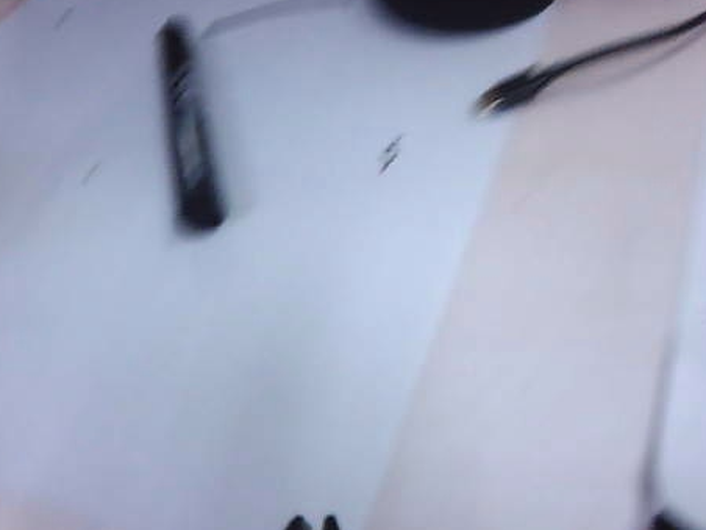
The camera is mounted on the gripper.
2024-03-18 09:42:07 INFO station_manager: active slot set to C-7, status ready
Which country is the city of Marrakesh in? Marrakesh is in Morocco.
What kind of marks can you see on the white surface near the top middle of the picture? There are a few short, dark, slanted marks close together.
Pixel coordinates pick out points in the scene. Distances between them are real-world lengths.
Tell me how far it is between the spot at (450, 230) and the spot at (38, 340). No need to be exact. Estimated: 15cm.
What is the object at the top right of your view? It is a black cable with a connector on its end.
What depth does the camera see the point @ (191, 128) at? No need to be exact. Depth: 29cm.
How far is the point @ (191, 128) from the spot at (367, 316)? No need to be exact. Straight line: 12cm.
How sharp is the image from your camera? Blurry, with visible motion blur.
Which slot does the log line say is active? The active slot is C-7.
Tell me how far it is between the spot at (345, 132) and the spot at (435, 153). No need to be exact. Somewhere around 4cm.
